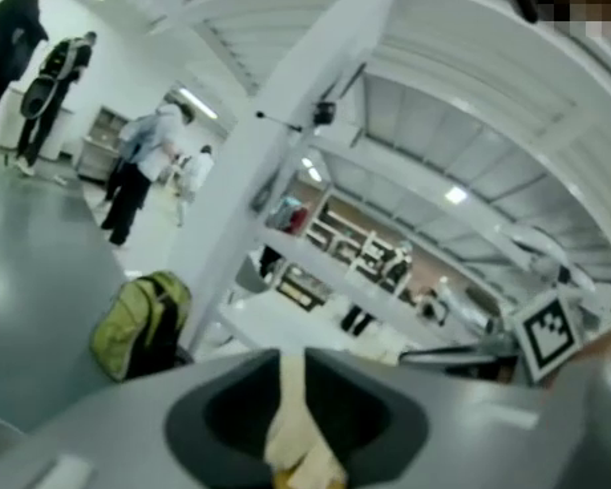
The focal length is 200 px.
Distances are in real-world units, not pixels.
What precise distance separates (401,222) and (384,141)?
0.550 metres

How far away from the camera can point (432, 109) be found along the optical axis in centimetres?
71.0

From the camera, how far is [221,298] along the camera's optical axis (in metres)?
0.822

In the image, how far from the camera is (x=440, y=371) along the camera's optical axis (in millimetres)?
163

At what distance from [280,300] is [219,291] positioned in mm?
537

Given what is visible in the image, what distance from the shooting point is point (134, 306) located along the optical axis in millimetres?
520

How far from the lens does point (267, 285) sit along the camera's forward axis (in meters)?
1.337

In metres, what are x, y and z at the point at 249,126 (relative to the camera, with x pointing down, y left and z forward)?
(-0.459, 0.214, 0.699)

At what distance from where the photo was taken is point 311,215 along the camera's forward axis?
1316 mm

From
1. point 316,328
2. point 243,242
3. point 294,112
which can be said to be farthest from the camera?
point 316,328

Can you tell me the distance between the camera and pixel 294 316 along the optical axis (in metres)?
1.159

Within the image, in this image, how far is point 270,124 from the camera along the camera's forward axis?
0.674m

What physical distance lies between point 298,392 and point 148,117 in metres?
2.309

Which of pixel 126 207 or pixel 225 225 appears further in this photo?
pixel 126 207

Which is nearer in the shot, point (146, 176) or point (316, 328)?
point (316, 328)

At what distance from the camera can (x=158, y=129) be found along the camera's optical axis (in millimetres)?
1447

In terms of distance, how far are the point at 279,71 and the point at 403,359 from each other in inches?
39.79

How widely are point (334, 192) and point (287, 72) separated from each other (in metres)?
0.767

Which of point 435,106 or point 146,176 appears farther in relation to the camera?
point 146,176

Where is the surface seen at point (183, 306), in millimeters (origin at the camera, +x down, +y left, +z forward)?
(221, 435, 628)

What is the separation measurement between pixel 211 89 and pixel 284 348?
5350 millimetres

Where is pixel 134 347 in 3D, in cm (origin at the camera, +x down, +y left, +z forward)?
(34.2, 56.6, 49.0)

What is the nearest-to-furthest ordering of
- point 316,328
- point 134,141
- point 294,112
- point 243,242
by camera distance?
point 294,112
point 243,242
point 316,328
point 134,141
